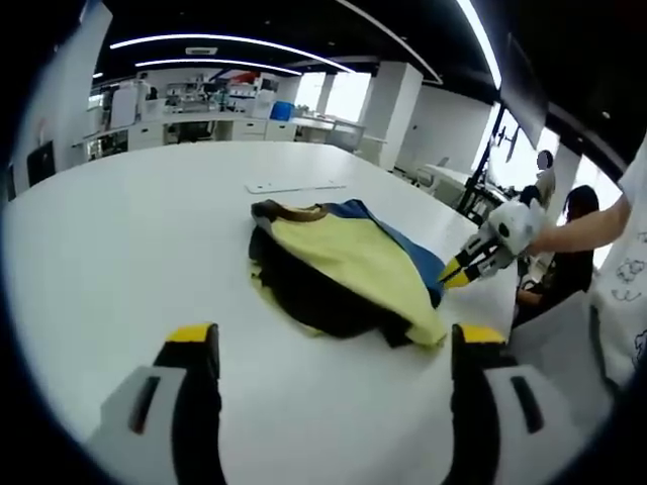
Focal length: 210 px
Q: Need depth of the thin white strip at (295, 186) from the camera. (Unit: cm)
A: 54 cm.
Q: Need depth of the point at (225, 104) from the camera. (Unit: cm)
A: 463 cm.
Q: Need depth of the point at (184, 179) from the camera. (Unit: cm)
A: 44 cm.
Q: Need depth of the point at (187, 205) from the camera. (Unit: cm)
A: 35 cm.
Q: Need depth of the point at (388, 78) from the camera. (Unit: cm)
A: 353 cm.
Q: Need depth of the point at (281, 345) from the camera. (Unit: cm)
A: 19 cm.
